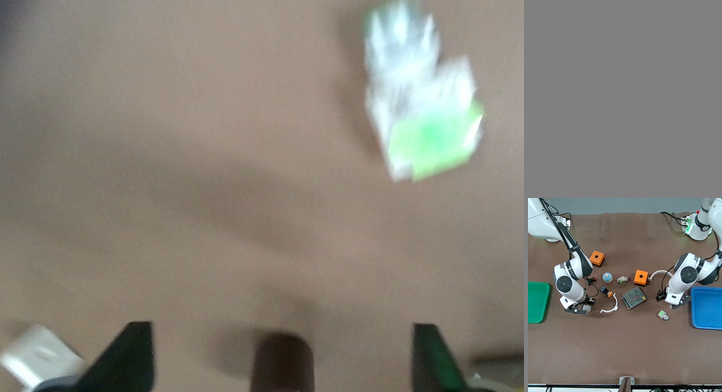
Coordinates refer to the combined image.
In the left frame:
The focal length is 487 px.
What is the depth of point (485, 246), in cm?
22.7
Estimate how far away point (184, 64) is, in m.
0.20
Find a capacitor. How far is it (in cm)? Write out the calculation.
Location: (283, 387)
Opposite edges: (250, 388), (314, 388)
Size in pixels = 314 - 250 = 64 px
Actual size ~ 2.8 cm
Depth = focal length * actual size / size in pixels = 487 * 2.8 / 64 = 21.3 cm
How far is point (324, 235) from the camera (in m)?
0.22
